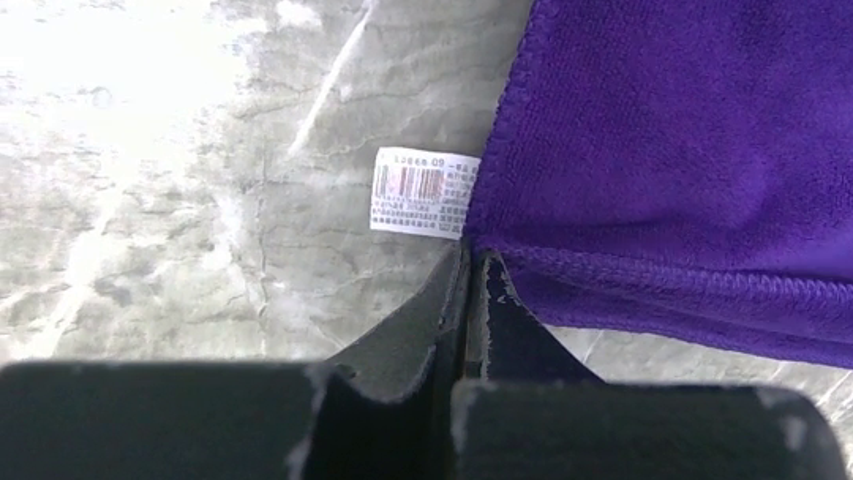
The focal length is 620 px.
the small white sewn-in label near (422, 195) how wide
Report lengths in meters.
0.024 meters
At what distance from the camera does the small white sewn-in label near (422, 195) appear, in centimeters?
15.2 centimeters
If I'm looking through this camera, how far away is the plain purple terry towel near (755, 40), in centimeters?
15.2 centimeters
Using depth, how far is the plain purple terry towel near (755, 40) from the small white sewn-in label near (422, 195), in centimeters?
9.0 centimeters
